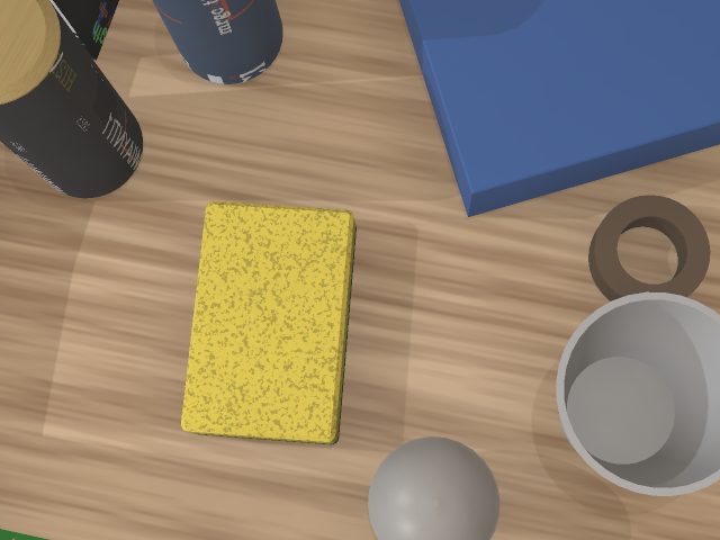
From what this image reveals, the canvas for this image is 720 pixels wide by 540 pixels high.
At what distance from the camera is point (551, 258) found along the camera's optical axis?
0.513 metres

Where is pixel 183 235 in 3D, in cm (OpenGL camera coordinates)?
(-8.6, 1.7, -52.6)

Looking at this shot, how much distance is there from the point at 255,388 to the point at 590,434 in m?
0.153

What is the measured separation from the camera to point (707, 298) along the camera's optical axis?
505 mm

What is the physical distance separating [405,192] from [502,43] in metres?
0.085

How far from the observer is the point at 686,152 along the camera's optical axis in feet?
1.696

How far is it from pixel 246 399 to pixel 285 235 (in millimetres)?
77

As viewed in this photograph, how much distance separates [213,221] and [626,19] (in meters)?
0.211

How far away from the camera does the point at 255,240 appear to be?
498 mm

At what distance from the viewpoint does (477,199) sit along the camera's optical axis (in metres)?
0.492

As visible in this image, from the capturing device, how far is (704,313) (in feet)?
1.377

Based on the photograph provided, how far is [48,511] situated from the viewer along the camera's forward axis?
0.501m

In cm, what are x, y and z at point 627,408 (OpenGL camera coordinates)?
(12.2, -6.4, -49.2)

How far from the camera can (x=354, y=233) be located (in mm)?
512
